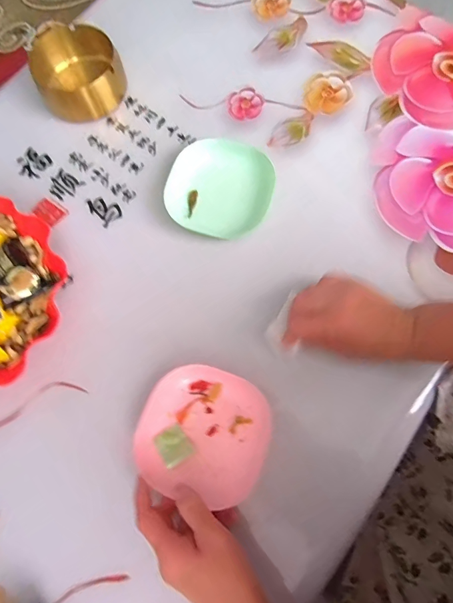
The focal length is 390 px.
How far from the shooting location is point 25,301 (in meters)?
0.44

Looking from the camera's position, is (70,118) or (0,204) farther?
(70,118)

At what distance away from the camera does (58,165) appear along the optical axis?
51.0 centimetres

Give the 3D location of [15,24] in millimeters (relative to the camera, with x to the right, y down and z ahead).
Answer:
(-627, -823, 1147)

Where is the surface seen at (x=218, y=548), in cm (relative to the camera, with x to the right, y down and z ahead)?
(-0.6, 20.0, 31.2)

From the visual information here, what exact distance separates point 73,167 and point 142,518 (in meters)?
0.42

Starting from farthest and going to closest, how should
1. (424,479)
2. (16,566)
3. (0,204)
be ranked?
(424,479) > (0,204) > (16,566)

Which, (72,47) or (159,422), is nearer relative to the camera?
(159,422)

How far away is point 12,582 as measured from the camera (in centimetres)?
37.5

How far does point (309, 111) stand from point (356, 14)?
0.19 meters

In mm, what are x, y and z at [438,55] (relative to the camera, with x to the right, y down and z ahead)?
(296, -344, 539)

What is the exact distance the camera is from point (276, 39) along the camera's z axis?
21.78 inches

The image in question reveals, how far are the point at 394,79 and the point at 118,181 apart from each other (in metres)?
0.41

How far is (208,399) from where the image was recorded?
1.361 ft

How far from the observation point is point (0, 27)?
114.2cm

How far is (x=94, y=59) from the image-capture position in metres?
0.53

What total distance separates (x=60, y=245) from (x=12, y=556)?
334mm

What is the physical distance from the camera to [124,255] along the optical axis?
0.47 metres

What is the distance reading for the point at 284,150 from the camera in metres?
0.51

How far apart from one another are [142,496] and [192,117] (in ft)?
1.51

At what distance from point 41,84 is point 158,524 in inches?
20.56

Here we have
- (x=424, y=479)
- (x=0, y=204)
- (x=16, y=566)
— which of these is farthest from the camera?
(x=424, y=479)

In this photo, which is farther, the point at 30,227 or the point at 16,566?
the point at 30,227
